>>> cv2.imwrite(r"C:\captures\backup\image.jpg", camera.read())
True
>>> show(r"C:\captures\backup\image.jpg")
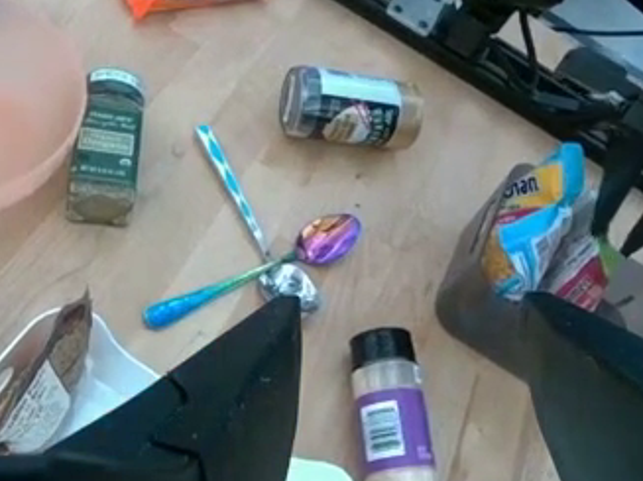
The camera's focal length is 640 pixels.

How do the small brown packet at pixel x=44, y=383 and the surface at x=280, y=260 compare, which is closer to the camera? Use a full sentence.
From the camera's viewpoint, the closer of the small brown packet at pixel x=44, y=383 and the surface at x=280, y=260 is the small brown packet at pixel x=44, y=383.
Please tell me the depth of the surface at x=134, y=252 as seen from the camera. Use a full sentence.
Measured from the camera, the surface at x=134, y=252 is 0.446 meters away.
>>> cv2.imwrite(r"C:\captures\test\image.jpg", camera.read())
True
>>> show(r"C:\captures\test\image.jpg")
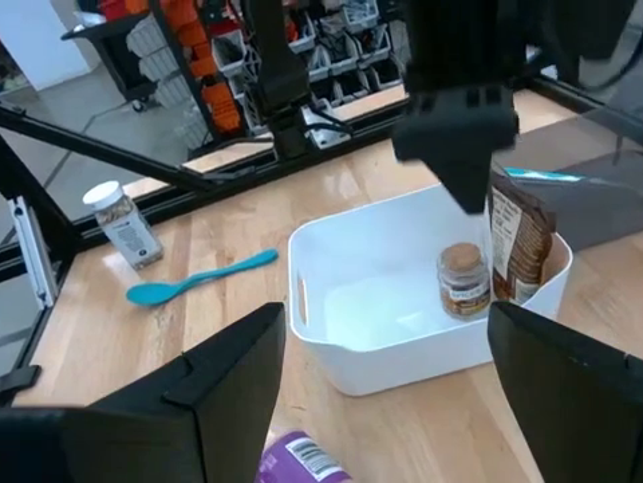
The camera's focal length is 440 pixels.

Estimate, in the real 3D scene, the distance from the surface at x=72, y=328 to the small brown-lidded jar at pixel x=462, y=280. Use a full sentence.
From the surface at x=72, y=328 to the small brown-lidded jar at pixel x=462, y=280 it is 0.446 meters.
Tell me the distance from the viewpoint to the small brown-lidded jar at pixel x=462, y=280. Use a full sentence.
The small brown-lidded jar at pixel x=462, y=280 sits 0.325 meters from the camera.
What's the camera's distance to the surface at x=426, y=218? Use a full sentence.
The camera is separated from the surface at x=426, y=218 by 0.393 meters.
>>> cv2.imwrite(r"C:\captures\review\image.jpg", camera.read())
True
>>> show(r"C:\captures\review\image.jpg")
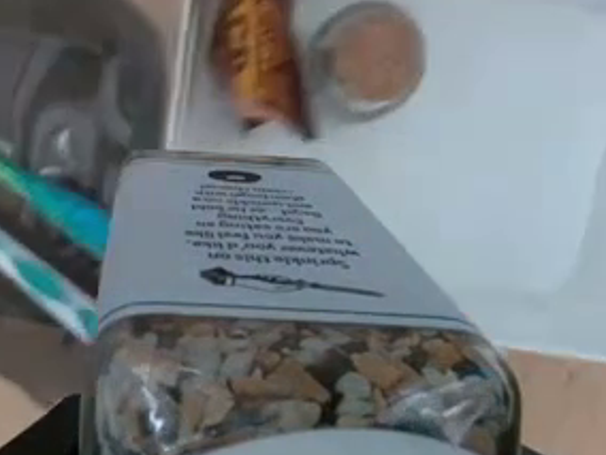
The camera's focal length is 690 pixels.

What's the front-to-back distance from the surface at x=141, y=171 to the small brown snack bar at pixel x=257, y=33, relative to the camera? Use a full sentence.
How much farther the small brown snack bar at pixel x=257, y=33 is than the surface at x=141, y=171 from the camera: 0.154 meters.
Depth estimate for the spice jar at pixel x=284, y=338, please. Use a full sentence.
The picture puts the spice jar at pixel x=284, y=338 at a depth of 0.067 meters.
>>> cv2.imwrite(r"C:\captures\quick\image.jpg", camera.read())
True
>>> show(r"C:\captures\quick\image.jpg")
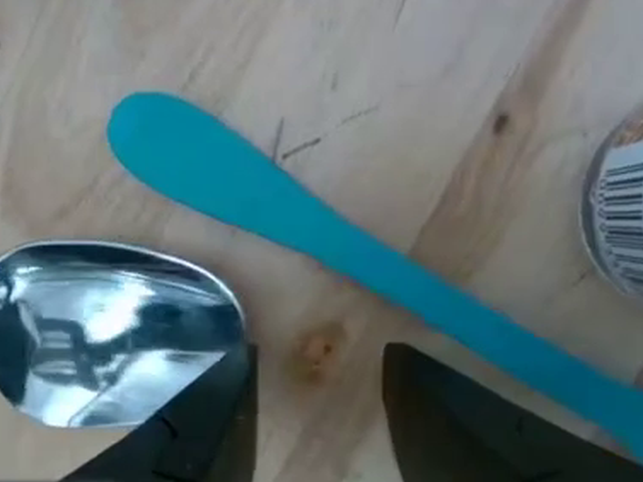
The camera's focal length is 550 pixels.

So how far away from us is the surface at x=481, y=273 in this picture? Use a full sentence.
The camera is separated from the surface at x=481, y=273 by 0.105 meters.
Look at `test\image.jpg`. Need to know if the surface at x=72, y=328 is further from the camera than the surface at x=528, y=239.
yes
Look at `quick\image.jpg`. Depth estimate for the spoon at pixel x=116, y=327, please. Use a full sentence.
The spoon at pixel x=116, y=327 lies at roughly 0.110 meters from the camera.
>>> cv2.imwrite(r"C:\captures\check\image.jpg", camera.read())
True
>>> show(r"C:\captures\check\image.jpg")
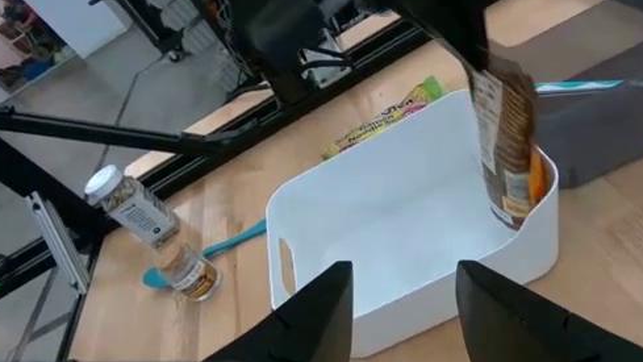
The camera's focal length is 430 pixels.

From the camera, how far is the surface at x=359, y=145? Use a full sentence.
The surface at x=359, y=145 lies at roughly 0.349 meters from the camera.
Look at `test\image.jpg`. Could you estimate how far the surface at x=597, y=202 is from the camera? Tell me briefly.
The depth of the surface at x=597, y=202 is 0.342 meters.
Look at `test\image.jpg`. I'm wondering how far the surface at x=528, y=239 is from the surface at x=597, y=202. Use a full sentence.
The estimated distance from the surface at x=528, y=239 to the surface at x=597, y=202 is 0.119 meters.
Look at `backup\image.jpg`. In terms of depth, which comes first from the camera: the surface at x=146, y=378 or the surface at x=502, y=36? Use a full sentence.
Weighing the surface at x=146, y=378 against the surface at x=502, y=36 for camera distance, the nearer is the surface at x=146, y=378.
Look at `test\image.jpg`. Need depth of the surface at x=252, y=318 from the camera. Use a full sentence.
Measured from the camera, the surface at x=252, y=318 is 0.093 meters away.
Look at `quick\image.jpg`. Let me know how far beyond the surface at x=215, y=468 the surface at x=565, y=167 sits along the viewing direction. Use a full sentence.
The surface at x=565, y=167 is more remote from the camera than the surface at x=215, y=468 by 0.041 meters.
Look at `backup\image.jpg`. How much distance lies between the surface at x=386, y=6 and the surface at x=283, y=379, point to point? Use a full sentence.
The actual distance between the surface at x=386, y=6 and the surface at x=283, y=379 is close to 0.624 meters.
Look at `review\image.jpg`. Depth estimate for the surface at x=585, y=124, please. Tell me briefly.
The depth of the surface at x=585, y=124 is 0.330 meters.
